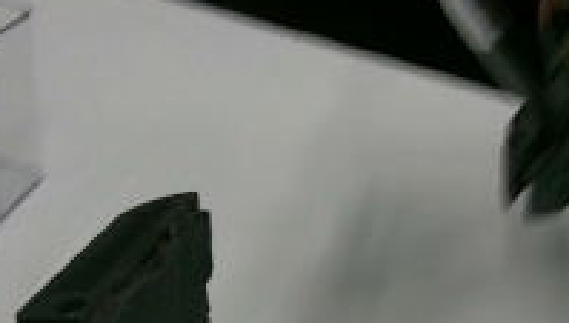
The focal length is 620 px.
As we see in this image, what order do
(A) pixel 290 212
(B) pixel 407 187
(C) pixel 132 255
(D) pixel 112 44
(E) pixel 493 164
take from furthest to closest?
(D) pixel 112 44, (E) pixel 493 164, (B) pixel 407 187, (A) pixel 290 212, (C) pixel 132 255

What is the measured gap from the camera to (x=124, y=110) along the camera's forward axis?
1.257 feet

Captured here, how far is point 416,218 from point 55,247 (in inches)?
7.30

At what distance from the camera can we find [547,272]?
1.073 ft

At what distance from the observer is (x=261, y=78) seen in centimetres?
44.2

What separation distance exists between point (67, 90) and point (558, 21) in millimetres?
288

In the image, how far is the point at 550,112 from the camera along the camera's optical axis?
0.17m

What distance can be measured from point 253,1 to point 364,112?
2.411 ft

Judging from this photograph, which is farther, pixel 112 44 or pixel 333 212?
pixel 112 44

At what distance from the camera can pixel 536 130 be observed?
17.4cm

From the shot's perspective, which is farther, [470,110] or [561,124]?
[470,110]

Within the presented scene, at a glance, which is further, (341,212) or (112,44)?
(112,44)

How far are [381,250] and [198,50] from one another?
21.8cm

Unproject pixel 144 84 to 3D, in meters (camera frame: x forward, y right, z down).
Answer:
(0.410, -0.086, -0.048)

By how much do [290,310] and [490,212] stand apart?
152 millimetres

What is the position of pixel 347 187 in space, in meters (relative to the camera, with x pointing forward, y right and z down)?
(0.358, 0.037, 0.015)

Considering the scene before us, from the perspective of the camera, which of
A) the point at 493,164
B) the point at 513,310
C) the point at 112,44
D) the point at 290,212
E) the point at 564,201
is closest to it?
the point at 564,201

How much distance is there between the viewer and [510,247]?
340 mm

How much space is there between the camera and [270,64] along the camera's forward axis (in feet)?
1.51

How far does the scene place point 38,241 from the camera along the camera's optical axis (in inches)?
11.36

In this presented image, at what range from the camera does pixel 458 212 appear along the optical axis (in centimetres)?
35.7

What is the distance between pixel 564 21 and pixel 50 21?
0.36m

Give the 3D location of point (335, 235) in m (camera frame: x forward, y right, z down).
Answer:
(0.323, 0.028, 0.039)
